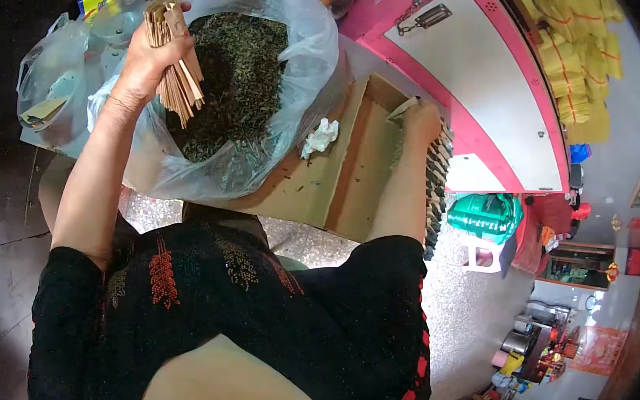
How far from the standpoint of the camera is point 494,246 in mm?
1435

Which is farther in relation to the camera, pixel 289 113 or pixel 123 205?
pixel 123 205

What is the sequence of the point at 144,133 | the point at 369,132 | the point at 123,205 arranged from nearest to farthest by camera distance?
the point at 144,133 → the point at 369,132 → the point at 123,205

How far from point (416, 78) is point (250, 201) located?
559 mm

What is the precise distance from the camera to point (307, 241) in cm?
106.2

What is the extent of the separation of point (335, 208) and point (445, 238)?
1.387 m

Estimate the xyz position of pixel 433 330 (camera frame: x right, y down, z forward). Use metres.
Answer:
(0.922, 1.030, 1.573)

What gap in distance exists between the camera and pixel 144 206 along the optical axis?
29.50 inches

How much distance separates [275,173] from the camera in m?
0.433

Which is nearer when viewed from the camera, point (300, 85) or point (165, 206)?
point (300, 85)

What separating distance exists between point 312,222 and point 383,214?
0.157m

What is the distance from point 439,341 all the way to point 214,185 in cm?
213.9

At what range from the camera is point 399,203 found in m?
0.353

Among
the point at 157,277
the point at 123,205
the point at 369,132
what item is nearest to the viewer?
the point at 157,277

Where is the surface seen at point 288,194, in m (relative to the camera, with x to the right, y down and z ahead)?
(-0.059, -0.010, 0.444)

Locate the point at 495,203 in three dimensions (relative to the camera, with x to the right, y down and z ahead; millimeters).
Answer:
(1184, 18, 1319)

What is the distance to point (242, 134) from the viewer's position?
13.74 inches

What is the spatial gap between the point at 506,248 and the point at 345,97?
1.655m

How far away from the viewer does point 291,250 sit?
3.375 ft

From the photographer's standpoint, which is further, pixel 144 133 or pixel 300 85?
pixel 300 85

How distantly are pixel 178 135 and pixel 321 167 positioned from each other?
0.272 meters

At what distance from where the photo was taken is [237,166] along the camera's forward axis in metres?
0.348

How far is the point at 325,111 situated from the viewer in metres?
0.414
